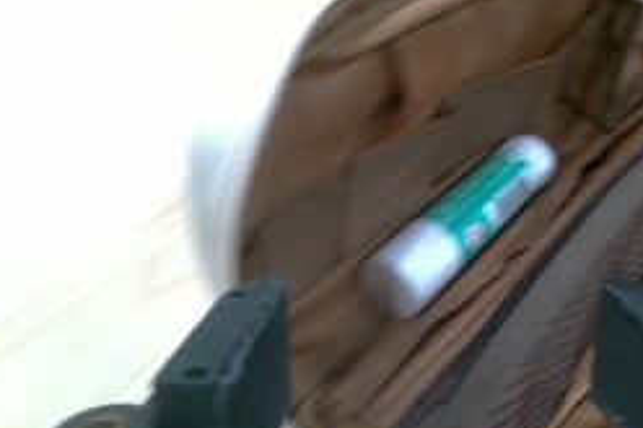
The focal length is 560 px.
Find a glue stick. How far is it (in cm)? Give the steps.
Location: (436, 245)
Edge pixels: (441, 200), (484, 245)
Apparent size = √((484 - 441)² + (245 - 200)²) = 62 px
Actual size ≈ 2.3 cm
Distance = focal length × actual size / apparent size = 560 × 2.3 / 62 = 20.8 cm
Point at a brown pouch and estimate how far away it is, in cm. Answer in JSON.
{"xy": [455, 58], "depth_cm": 16.3}
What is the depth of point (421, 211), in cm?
20.6
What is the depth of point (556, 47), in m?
0.219
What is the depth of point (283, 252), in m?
0.157
